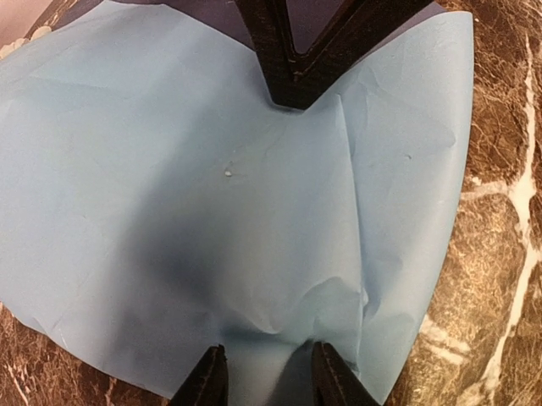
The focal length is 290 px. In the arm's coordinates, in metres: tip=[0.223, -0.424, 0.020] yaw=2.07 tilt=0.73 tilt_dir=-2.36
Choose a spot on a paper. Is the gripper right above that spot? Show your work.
Paper: at (183, 216)
Spot straight below the gripper: (273, 355)
Error right in the image ~ -0.037 m
Error up in the image ~ 0.055 m
Image right, in the arm's axes = (cos(yaw), sin(yaw)) = (cos(2.07), sin(2.07)) = (-0.479, 0.878)
Image up, in the arm's axes = (-sin(yaw), cos(yaw)) = (-0.878, -0.479)
Move = error right * image right + error up * image up = -0.037 * (-0.479, 0.878) + 0.055 * (-0.878, -0.479) = (-0.031, -0.059) m
Target = tip + move = (0.223, -0.424) + (-0.031, -0.059) = (0.192, -0.483) m
Distance to move = sqrt((-0.031)**2 + (-0.059)**2) = 0.067 m
Lined up (within 0.02 m)? 0.067 >= 0.02, so no
